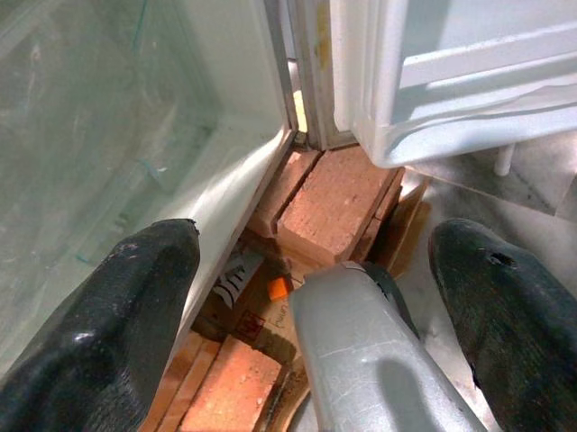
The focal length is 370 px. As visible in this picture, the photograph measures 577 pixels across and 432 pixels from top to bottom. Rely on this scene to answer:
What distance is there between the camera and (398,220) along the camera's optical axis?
610mm

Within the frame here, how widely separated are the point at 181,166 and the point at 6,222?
0.20m

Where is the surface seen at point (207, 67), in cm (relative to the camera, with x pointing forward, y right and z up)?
(40.8, -9.6, 17.1)

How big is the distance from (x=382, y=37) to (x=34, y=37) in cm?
23.5

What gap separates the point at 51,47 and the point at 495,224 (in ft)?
2.29

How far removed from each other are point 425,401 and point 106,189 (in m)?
0.33

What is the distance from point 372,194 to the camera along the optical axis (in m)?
0.47

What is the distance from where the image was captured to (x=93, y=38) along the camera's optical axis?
0.29 metres

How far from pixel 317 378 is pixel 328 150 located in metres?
0.36

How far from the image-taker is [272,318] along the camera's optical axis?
60.4 centimetres

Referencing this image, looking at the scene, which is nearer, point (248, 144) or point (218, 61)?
point (218, 61)

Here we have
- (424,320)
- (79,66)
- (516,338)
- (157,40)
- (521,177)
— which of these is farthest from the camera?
(521,177)

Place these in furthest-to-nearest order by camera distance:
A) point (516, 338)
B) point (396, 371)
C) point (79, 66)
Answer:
point (79, 66) → point (396, 371) → point (516, 338)

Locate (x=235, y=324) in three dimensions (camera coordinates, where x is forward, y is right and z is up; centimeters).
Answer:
(60.7, -9.6, -17.7)

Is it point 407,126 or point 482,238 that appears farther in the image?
point 407,126

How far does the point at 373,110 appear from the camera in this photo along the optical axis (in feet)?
1.03

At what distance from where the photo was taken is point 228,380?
494mm

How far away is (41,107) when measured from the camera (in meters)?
0.27

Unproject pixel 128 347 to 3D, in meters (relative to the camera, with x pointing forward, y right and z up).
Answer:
(0.062, -0.028, -0.022)

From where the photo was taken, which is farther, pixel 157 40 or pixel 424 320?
pixel 424 320

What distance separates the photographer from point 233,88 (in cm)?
42.5

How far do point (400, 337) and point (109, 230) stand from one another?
0.31 metres

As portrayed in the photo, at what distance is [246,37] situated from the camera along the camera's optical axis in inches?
13.83
